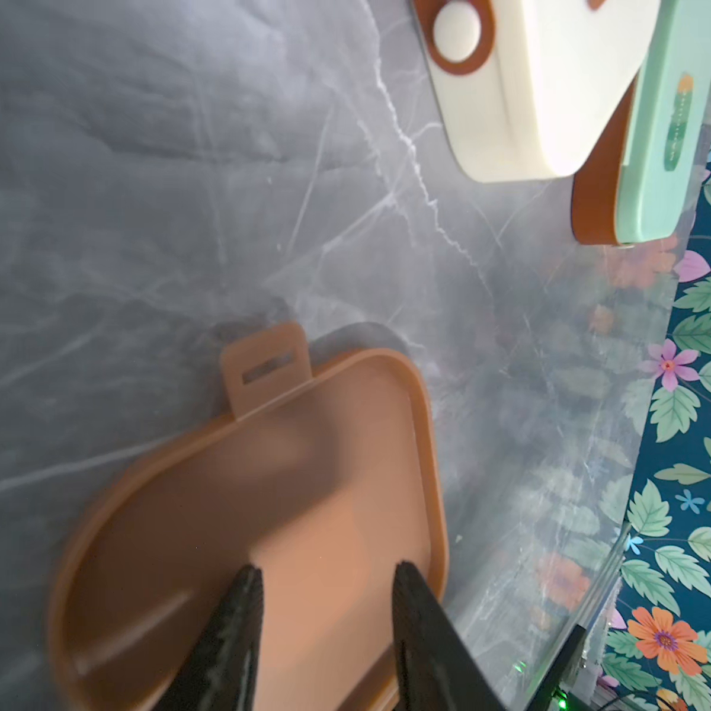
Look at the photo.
Carrying the lid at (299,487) to the mint green case at (674,77) means a horizontal move to the right in the frame.
toward the lid, the camera-relative depth direction for the mint green case at (674,77): closer
The mint green case at (674,77) is the target; the vertical direction the lid needs to travel in the image is up.
